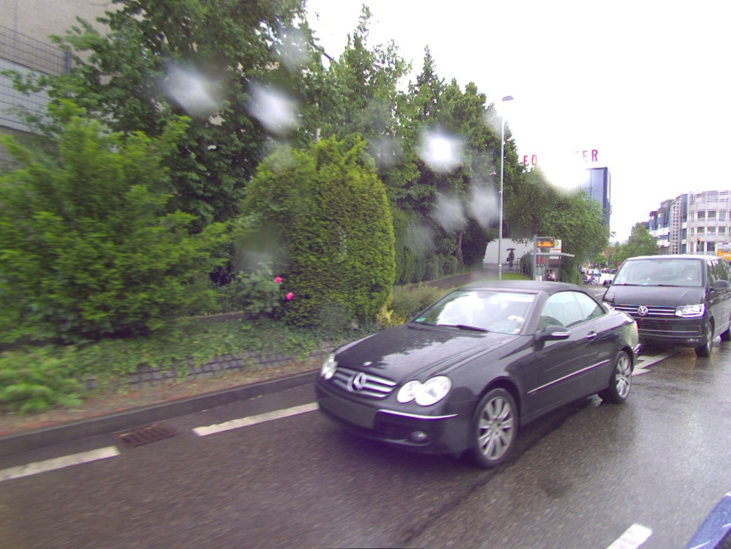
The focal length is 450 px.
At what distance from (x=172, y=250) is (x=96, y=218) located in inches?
36.9

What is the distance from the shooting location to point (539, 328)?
16.3 feet

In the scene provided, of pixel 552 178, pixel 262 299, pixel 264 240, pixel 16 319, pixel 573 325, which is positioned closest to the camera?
pixel 573 325

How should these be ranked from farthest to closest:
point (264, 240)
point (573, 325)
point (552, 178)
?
point (552, 178)
point (264, 240)
point (573, 325)

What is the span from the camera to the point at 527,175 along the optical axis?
35054 mm

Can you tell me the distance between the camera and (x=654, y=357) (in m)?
7.93

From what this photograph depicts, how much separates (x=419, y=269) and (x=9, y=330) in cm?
2185

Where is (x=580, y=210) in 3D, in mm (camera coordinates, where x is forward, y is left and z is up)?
(34127, -16444, 4698)

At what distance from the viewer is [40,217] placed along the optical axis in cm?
512

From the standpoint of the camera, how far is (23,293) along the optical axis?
5166mm

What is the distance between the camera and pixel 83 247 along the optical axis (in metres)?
5.31

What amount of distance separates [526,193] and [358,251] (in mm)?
35337

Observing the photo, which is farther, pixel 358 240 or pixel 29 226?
pixel 358 240

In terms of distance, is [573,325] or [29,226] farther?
[29,226]

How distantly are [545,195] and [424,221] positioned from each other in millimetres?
13278

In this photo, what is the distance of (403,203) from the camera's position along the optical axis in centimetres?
2606

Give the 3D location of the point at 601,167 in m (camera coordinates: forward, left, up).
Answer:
(46.02, -24.38, 10.64)

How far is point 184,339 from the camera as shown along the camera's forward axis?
20.4 feet

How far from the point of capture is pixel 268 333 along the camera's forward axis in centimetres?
694

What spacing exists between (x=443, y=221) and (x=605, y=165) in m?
27.1

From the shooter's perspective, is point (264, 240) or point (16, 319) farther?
point (264, 240)

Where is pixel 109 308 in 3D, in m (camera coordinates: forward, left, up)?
(5.70, 3.16, -0.41)

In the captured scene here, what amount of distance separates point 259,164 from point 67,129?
336cm
